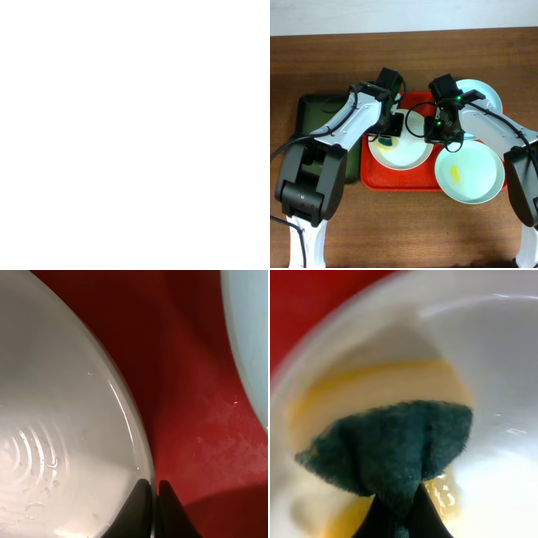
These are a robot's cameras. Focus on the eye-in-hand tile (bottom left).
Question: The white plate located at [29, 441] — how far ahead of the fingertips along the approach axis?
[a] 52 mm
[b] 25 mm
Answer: [b] 25 mm

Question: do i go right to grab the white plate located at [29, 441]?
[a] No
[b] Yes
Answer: [a] No

